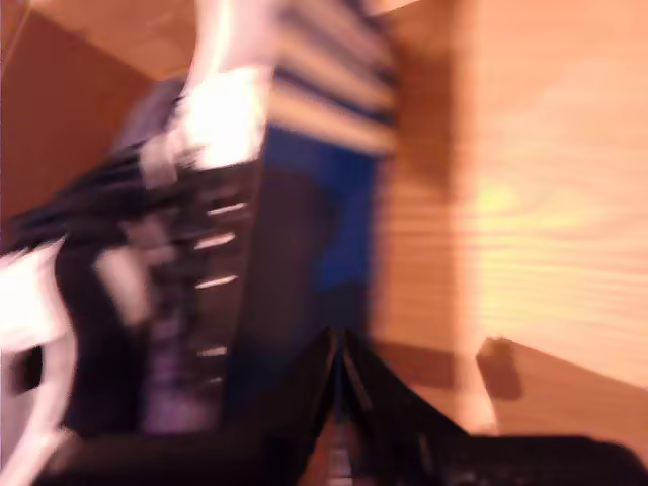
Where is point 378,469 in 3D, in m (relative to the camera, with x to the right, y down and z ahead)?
(0.008, 0.039, 0.079)

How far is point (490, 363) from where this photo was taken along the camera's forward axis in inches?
7.57

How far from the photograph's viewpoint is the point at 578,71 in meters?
0.225

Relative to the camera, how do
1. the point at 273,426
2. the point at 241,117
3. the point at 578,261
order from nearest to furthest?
the point at 273,426
the point at 241,117
the point at 578,261

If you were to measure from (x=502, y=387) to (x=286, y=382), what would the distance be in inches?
4.82

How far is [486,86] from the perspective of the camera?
0.245 meters

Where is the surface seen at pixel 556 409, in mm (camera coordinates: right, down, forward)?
(86, 63, 176)

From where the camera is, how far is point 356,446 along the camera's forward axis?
0.101 meters

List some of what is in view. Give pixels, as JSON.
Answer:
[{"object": "dark shoe", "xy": [123, 305]}, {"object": "open box", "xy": [324, 203]}]

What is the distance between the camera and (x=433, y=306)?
21.2 cm

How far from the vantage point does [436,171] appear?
23.9cm

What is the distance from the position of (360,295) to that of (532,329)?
0.075 meters

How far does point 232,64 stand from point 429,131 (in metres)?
0.124

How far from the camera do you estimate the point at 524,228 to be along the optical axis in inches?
8.17

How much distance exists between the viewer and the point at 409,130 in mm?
257

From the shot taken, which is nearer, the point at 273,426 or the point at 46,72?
the point at 273,426

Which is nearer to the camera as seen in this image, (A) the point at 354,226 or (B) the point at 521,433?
(B) the point at 521,433

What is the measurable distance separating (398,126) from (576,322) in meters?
0.138
